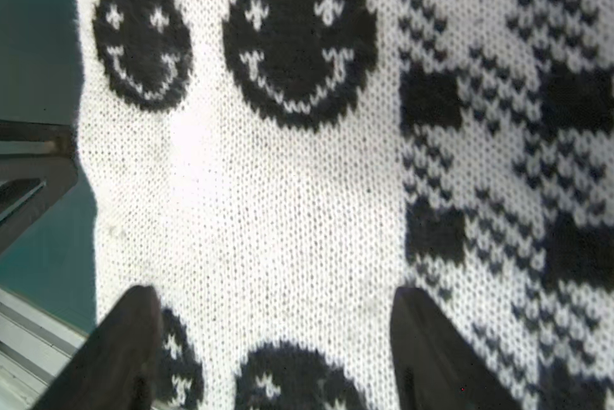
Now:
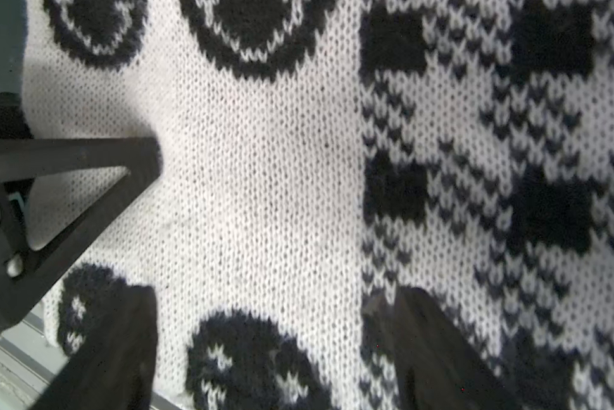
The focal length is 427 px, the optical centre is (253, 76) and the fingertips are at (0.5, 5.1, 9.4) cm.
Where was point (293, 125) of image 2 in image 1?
[336, 172]
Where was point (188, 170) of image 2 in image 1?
[233, 210]
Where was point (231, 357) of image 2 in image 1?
[280, 386]
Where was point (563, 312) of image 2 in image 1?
[595, 344]
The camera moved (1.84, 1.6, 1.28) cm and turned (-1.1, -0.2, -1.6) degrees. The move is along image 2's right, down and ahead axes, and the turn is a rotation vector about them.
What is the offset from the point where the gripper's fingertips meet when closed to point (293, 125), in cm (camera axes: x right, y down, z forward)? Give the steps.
In image 1: (336, 172)
Lens distortion: small
Corrected for the turn = (336, 172) rotated by (1.1, 0.2, 1.6) degrees = (335, 166)
Disparity in x = 335 − 293 = 42 px
Pixels from centre = 335 − 253 = 82 px
Depth = (focal length × move right − pixels from centre × move ahead) ÷ disparity = (427 × 1.84 − 82 × 1.28) ÷ 42 = (785.68 − 104.96) ÷ 42 = 680.72 ÷ 42 = 16.2 cm
Right of the camera ≈ 1.5 cm
Down from the camera ≈ 1.7 cm
From the fingertips = (right, down, depth) − fingertips = (1.5, 1.7, 16.2) − (0.5, 5.1, 9.4) = (1.0, -3.4, 6.8) cm
Between the fingers? no
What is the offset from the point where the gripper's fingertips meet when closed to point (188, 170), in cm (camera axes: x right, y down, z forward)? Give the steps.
In image 1: (233, 210)
Lens distortion: small
Corrected for the turn = (233, 210) rotated by (1.1, 0.2, 1.6) degrees = (231, 200)
Disparity in x = 231 − 188 = 43 px
Pixels from centre = 231 − 253 = -22 px
Depth = (focal length × move right − pixels from centre × move ahead) ÷ disparity = (427 × 1.84 − (-22) × 1.28) ÷ 43 = (785.68 − (-28.16)) ÷ 43 = 813.84 ÷ 43 = 18.9 cm
Right of the camera ≈ -2.8 cm
Down from the camera ≈ 3.9 cm
From the fingertips = (right, down, depth) − fingertips = (-2.8, 3.9, 18.9) − (0.5, 5.1, 9.4) = (-3.3, -1.2, 9.5) cm
Between the fingers? no
